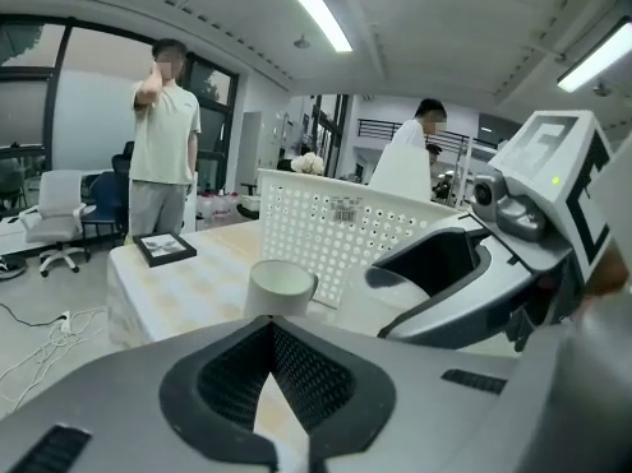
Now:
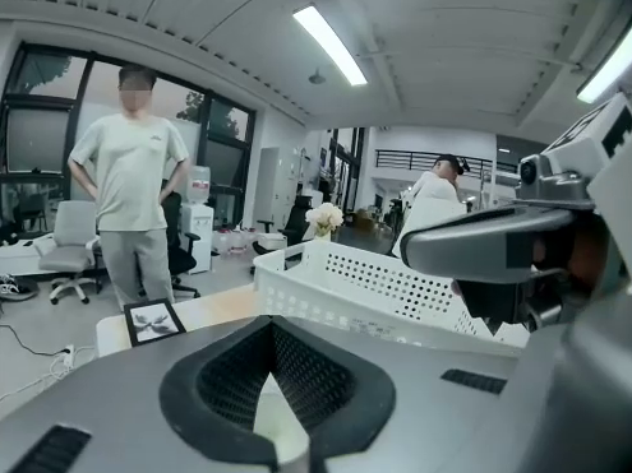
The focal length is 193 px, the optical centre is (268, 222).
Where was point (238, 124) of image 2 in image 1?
[218, 88]
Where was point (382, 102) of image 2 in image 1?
[366, 70]
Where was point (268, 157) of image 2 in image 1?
[251, 121]
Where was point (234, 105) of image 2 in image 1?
[216, 68]
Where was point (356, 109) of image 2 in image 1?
[341, 75]
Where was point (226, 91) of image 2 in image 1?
[208, 54]
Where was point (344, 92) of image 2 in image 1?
[328, 58]
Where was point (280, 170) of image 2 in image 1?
[262, 134]
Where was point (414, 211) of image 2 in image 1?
[384, 155]
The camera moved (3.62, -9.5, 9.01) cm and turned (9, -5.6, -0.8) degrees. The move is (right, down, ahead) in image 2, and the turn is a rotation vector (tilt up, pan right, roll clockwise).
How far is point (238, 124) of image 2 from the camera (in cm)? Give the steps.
Same point in image 1: (218, 88)
Lens distortion: too large to triangulate
Estimated depth ≈ 306.8 cm
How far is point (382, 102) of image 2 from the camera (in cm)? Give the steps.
Same point in image 1: (366, 70)
Lens distortion: too large to triangulate
Estimated depth ≈ 257.2 cm
